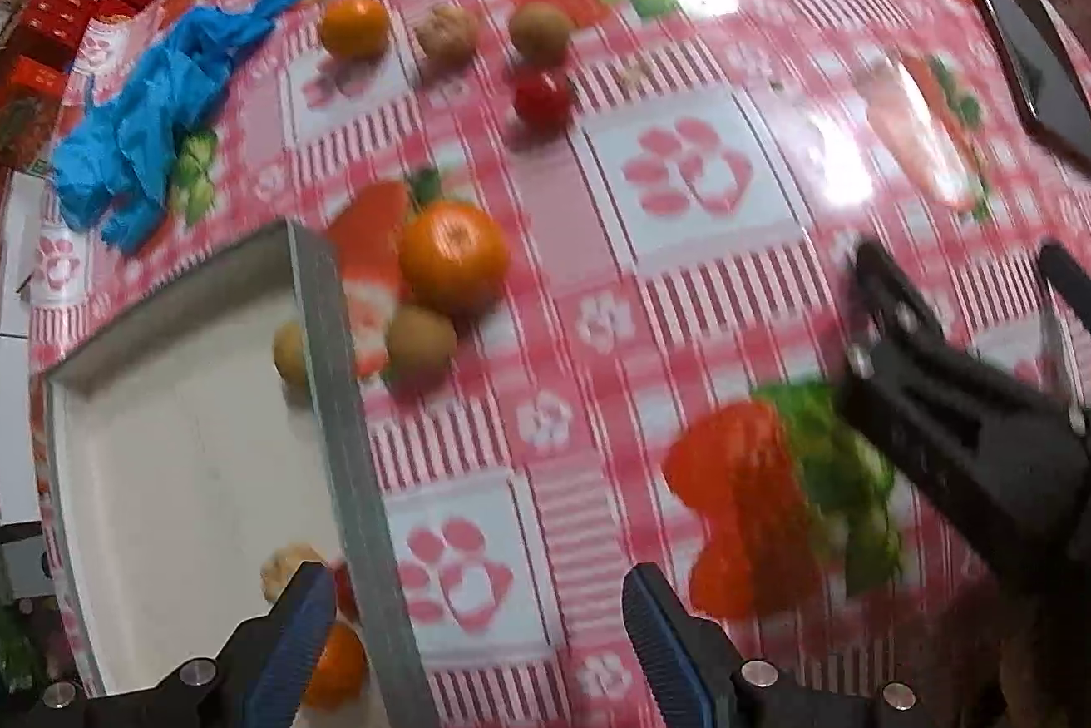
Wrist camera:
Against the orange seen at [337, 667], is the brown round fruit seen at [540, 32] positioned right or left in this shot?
right
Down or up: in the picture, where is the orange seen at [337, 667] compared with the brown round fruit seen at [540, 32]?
down
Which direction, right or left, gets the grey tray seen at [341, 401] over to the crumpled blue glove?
left
